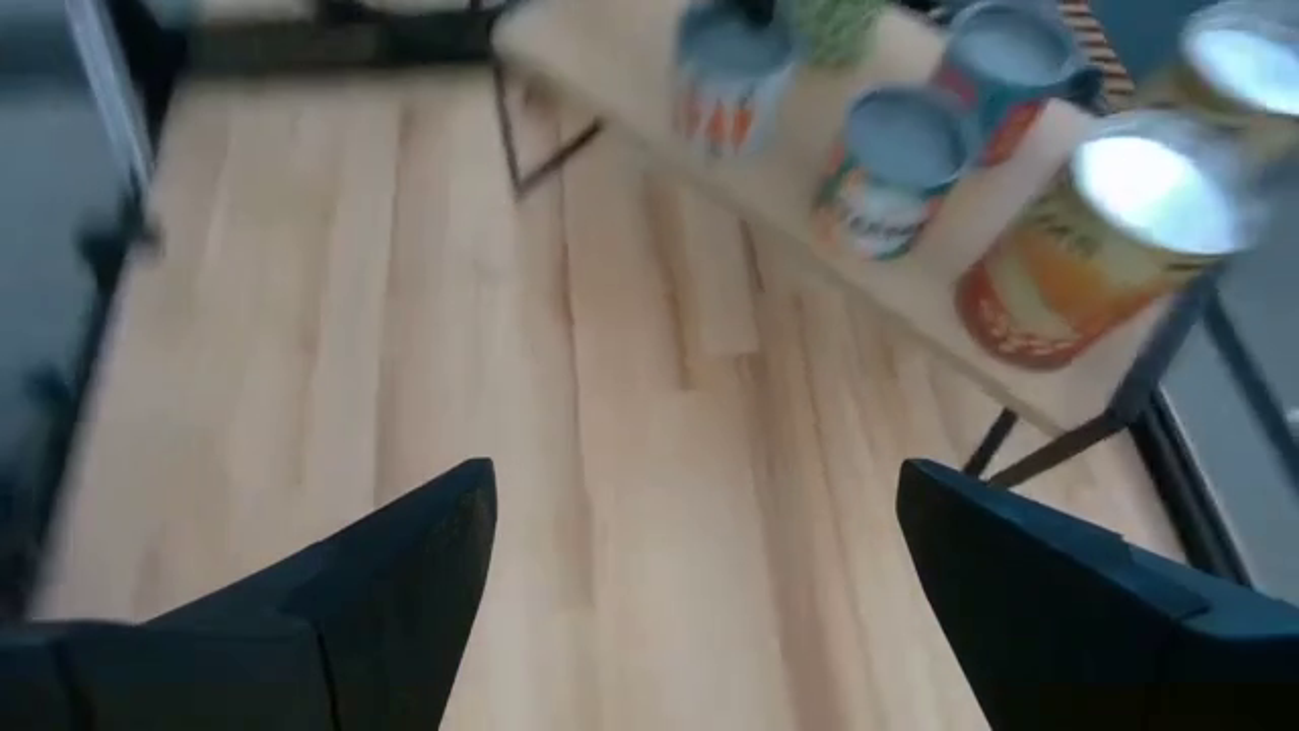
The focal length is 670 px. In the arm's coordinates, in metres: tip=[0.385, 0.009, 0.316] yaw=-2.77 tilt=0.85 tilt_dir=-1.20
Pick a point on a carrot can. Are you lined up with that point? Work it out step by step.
Carrot can: pixel (1133, 220)
Where the gripper would land if lowered vertically: (658, 659)
Gap right in the picture: about 0.167 m
Gap up in the picture: about 0.125 m
Picture right, in the arm's axes = (cos(yaw), sin(yaw)) = (cos(-2.77), sin(-2.77)) = (-0.932, -0.363)
Picture up, in the arm's axes = (-sin(yaw), cos(yaw)) = (0.363, -0.932)
Move = gap right * picture right + gap up * picture up = 0.167 * (-0.932, -0.363) + 0.125 * (0.363, -0.932) = (-0.110, -0.177) m
Goal = tip + move = (0.385, 0.009) + (-0.110, -0.177) = (0.275, -0.168) m
Length of the move = sqrt((-0.110)^2 + (-0.177)^2) = 0.208 m
Lined up (within 0.02 m)? 0.208 >= 0.02, so no
